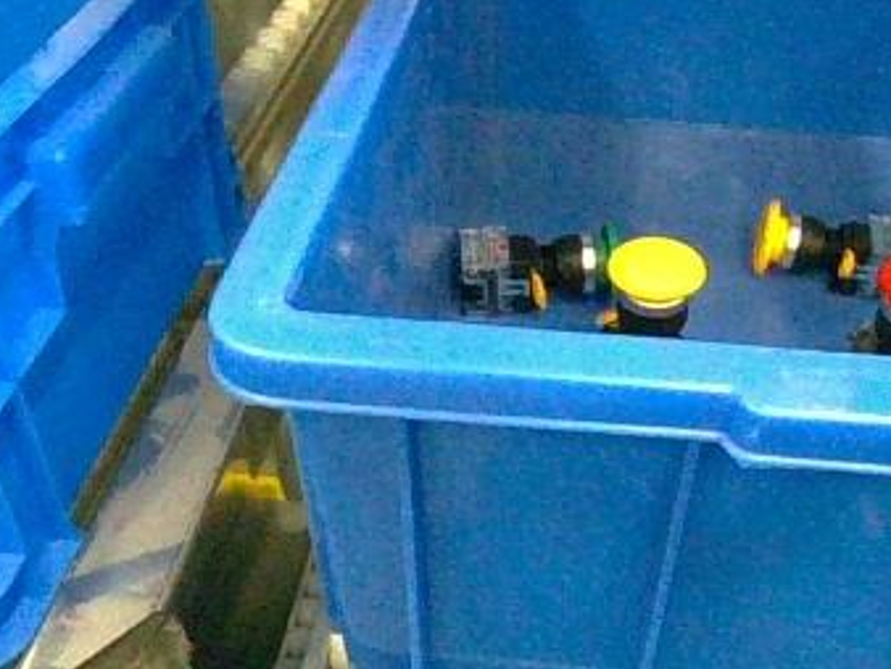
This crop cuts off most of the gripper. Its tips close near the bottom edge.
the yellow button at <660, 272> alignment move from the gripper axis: Right by 54 millimeters, down by 95 millimeters.
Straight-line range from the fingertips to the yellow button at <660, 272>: 357 millimeters.
